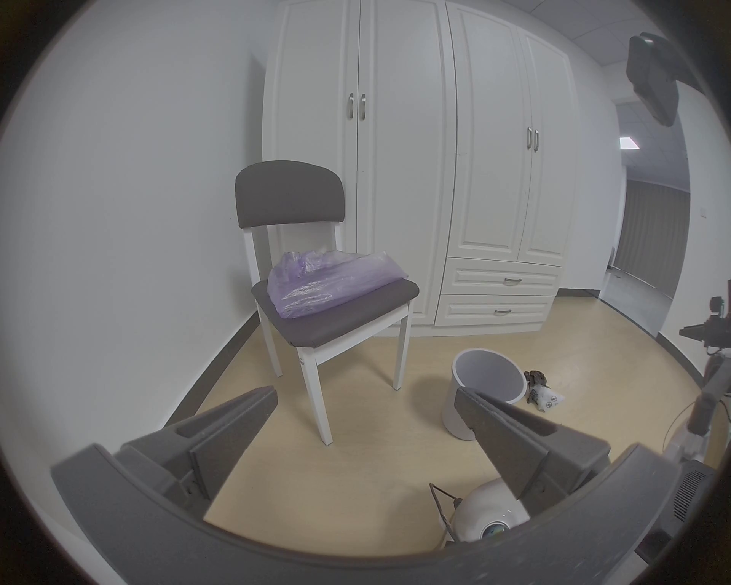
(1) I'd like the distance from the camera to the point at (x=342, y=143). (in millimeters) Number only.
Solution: 649
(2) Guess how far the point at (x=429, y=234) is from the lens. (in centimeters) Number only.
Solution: 79.7
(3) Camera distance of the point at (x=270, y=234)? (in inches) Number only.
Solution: 31.6
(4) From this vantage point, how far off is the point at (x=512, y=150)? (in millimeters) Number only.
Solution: 616
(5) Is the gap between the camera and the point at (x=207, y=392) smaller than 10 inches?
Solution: no
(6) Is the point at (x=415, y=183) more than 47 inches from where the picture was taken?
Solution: no
